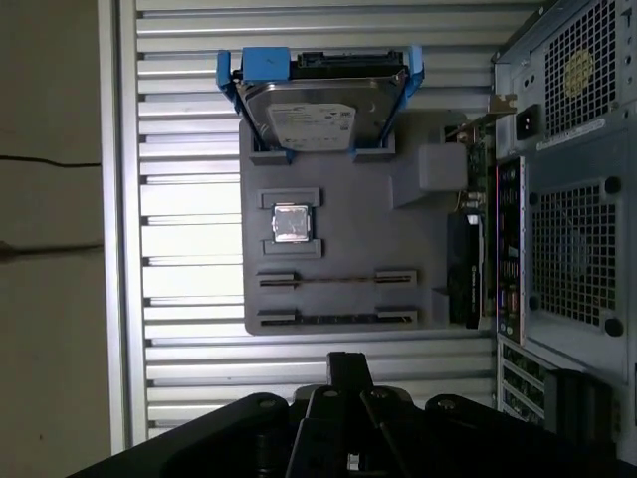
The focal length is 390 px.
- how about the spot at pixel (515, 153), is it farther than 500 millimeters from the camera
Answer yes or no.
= No.
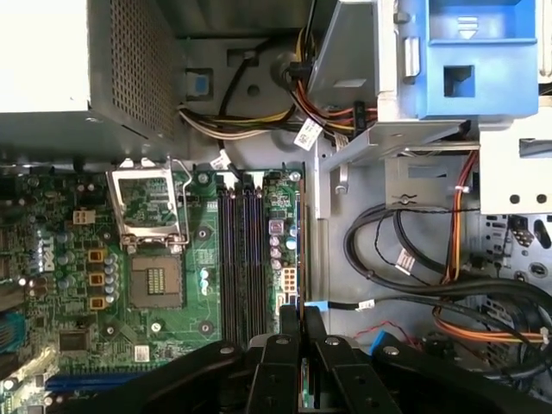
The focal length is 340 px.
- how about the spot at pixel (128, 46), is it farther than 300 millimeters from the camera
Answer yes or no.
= No.
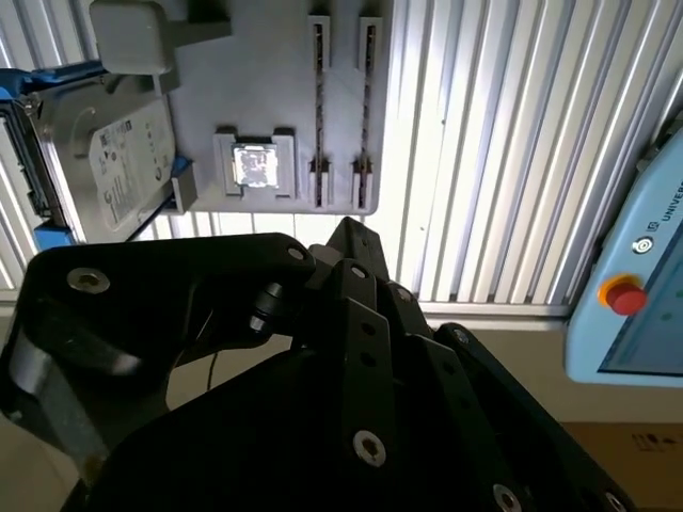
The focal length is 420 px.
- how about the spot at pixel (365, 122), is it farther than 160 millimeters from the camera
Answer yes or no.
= Yes.
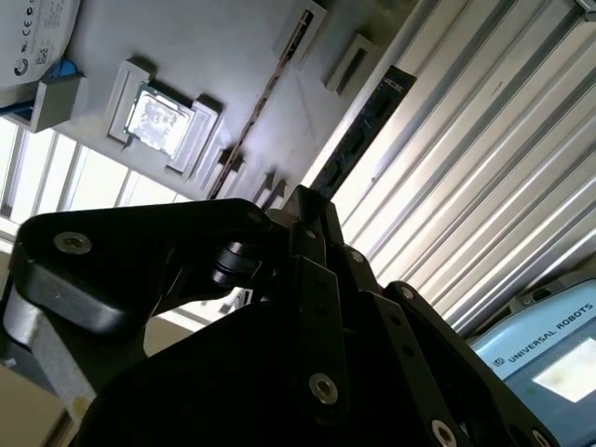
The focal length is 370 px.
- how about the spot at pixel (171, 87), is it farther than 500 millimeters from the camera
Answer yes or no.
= No.
